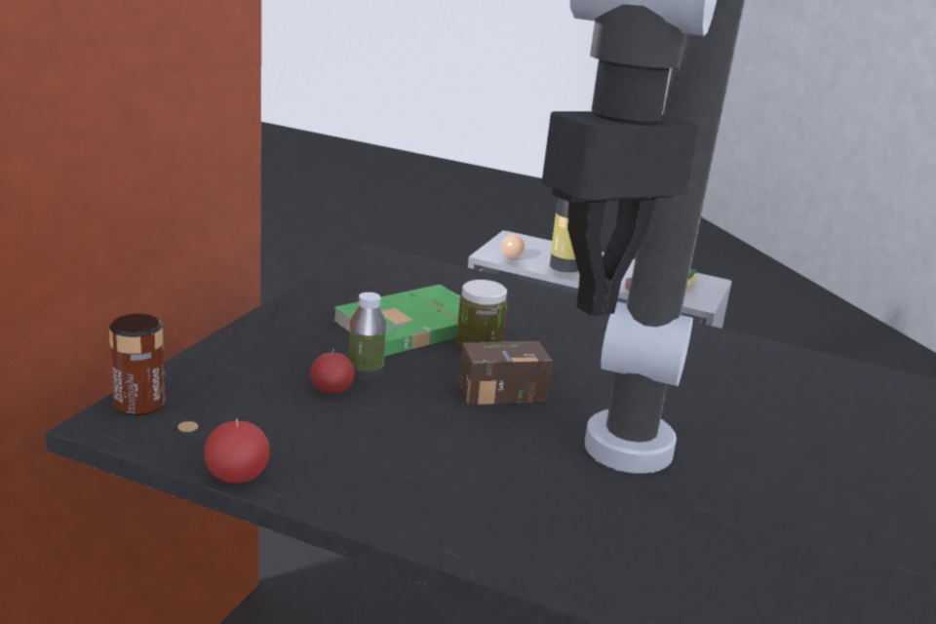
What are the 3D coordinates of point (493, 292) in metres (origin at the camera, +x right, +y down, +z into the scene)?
(0.040, -0.031, 1.585)

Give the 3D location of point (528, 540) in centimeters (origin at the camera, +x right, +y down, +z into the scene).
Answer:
(7.0, 26.3, 118.6)

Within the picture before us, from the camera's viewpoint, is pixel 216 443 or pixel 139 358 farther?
pixel 139 358

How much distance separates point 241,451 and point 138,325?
0.831 ft

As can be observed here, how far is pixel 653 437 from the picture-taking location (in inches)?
53.25

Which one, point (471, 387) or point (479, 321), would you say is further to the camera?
point (479, 321)

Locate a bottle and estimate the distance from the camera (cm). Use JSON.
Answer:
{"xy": [368, 338], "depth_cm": 148.1}

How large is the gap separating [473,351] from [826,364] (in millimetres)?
626

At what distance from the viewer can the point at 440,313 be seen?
1691 millimetres

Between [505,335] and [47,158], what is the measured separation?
75.6 cm

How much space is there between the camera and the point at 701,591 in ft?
3.704

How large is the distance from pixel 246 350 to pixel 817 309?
11.269 ft

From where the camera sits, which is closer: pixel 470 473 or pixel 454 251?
pixel 470 473

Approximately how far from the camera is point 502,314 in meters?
1.592

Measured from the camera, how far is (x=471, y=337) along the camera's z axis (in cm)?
159.5

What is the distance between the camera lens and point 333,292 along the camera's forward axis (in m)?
1.794

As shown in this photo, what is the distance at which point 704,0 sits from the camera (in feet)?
2.348

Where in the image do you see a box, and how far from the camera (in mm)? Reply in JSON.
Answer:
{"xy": [504, 372], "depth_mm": 1458}

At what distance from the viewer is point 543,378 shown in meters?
1.477
